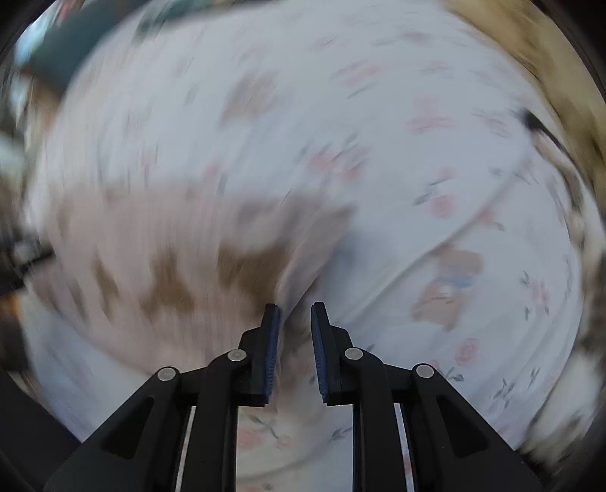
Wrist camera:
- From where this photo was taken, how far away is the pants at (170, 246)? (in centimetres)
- Estimated at 15 centimetres.
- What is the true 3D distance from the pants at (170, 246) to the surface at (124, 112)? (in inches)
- ~9 inches
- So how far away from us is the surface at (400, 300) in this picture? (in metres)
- Approximately 0.15 metres.
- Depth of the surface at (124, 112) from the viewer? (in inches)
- 8 inches, roughly.
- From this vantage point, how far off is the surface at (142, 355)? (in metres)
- Close to 0.16 metres.
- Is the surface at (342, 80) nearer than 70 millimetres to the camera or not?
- no
